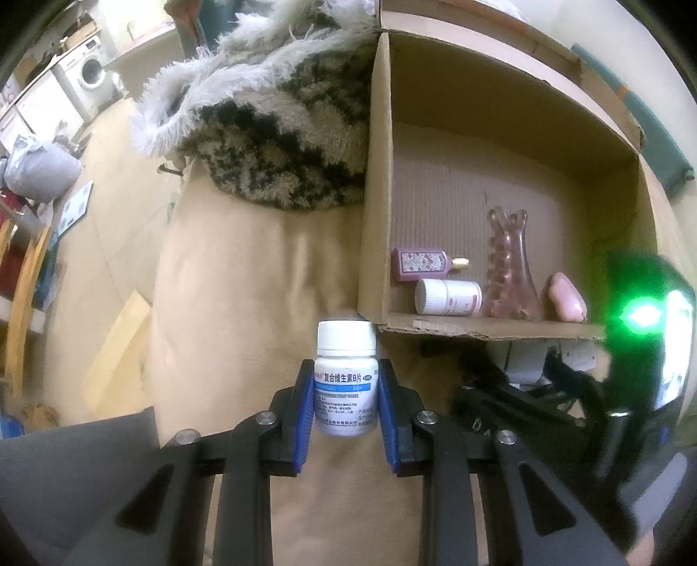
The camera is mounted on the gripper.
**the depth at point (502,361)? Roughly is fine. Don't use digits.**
eighteen centimetres

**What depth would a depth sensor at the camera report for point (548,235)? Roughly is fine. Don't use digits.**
twenty-one centimetres

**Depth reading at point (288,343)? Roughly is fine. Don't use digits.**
eighteen centimetres

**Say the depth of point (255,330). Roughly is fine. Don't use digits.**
nineteen centimetres

